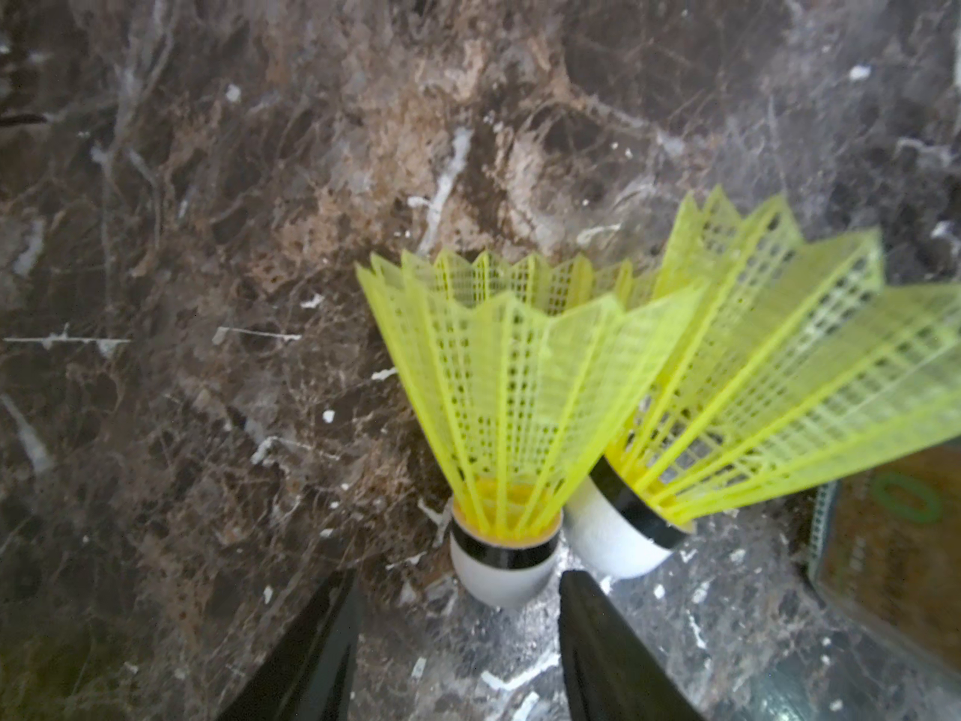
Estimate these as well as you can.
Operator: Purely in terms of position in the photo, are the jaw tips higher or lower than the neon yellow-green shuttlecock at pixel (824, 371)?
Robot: The jaw tips are lower in the photo.
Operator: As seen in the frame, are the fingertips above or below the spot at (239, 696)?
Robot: In the frame, the fingertips are above the spot at (239, 696).
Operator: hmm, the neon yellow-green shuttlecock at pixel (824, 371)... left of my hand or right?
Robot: Going by the photo, right.
